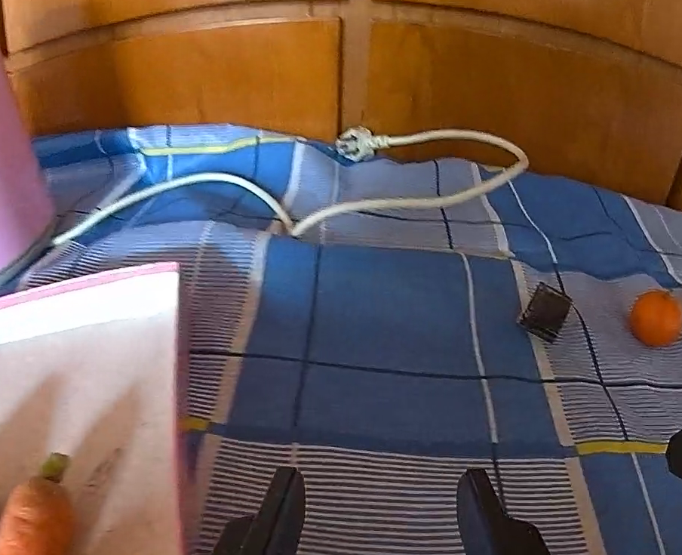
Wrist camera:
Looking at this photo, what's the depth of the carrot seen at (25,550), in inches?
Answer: It's roughly 4.7 in from the lens.
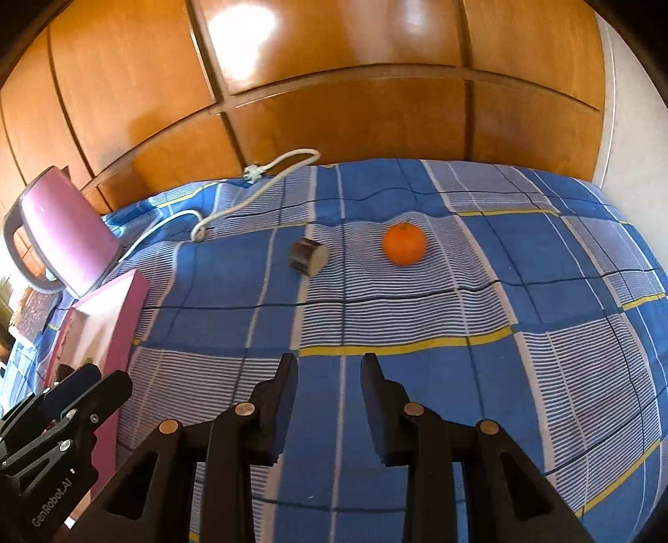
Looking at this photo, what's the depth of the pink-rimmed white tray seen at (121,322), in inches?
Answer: It's roughly 8.0 in from the lens.
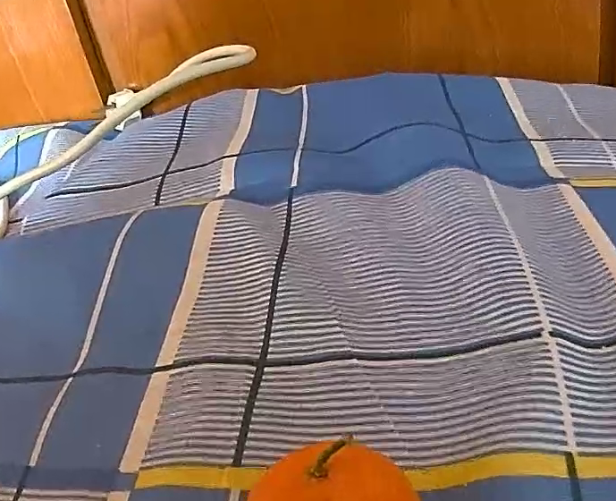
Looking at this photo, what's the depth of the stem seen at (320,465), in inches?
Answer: It's roughly 4.1 in from the lens.
